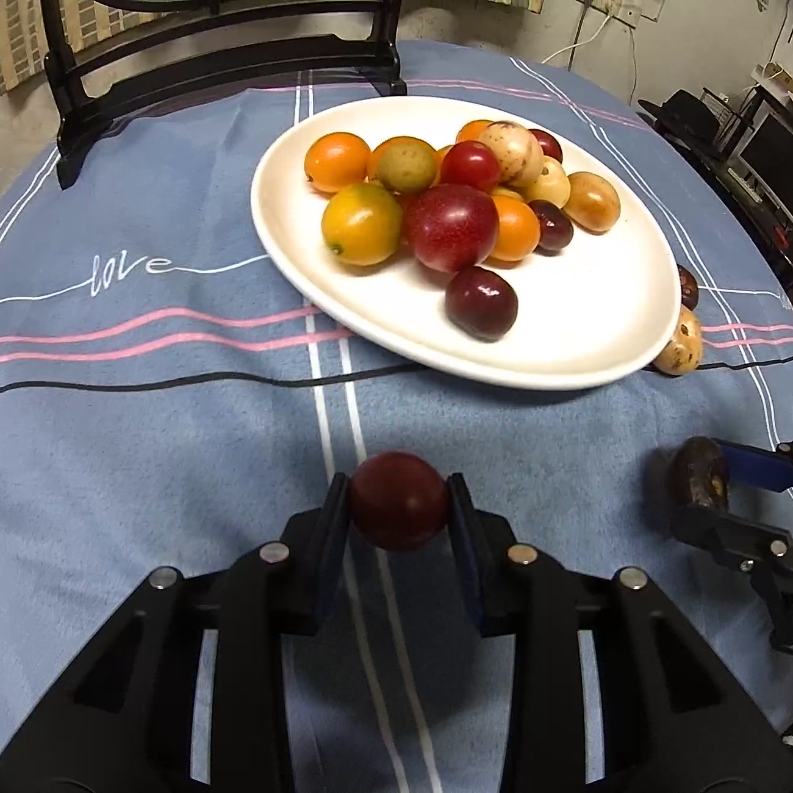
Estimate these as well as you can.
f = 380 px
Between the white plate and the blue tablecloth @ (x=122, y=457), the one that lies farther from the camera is the white plate.
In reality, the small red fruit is 3.0 cm wide.
